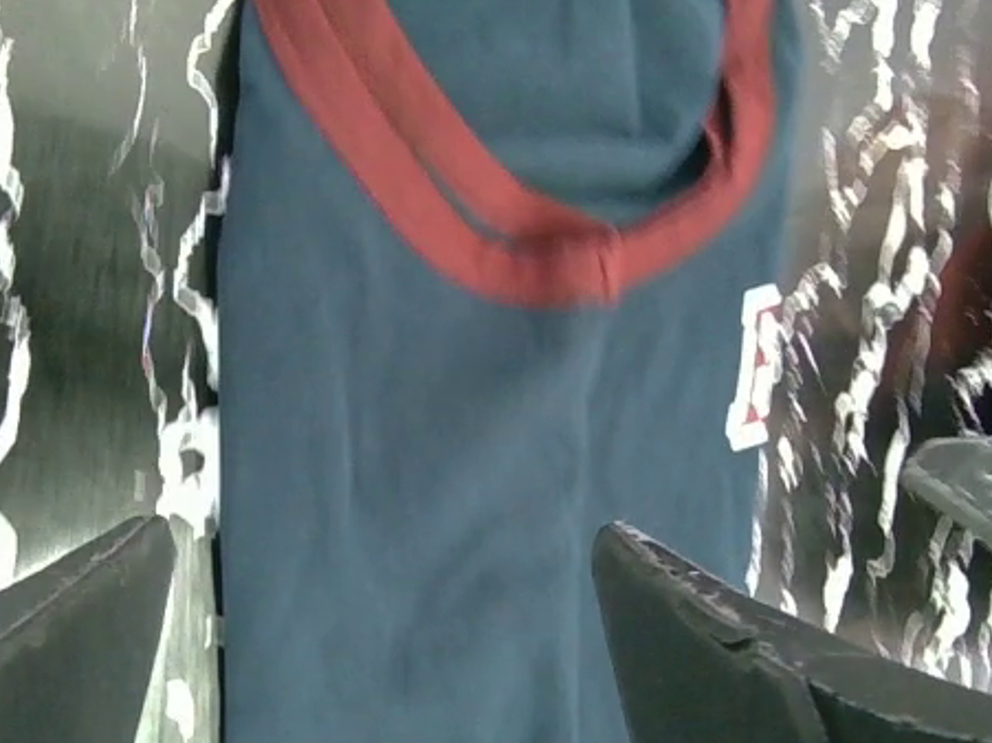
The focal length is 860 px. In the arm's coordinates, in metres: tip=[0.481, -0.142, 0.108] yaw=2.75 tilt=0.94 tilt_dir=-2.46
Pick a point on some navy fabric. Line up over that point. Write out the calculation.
Navy fabric: pixel (436, 442)
Where the gripper would land: (187, 477)
Gap right in the image ≈ 0.076 m
Gap up in the image ≈ 0.008 m
Image right, in the arm's axes = (cos(yaw), sin(yaw)) = (cos(2.75), sin(2.75)) = (-0.924, 0.382)
Image up, in the arm's axes = (-sin(yaw), cos(yaw)) = (-0.382, -0.924)
Move = gap right · image right + gap up · image up = 0.076 · (-0.924, 0.382) + 0.008 · (-0.382, -0.924) = (-0.073, 0.022) m
New position = tip + move = (0.481, -0.142) + (-0.073, 0.022) = (0.408, -0.120) m
Distance to move = √((-0.073)² + 0.022²) = 0.076 m
Lined up before the move (within 0.02 m)? 0.076 ≥ 0.02, so no
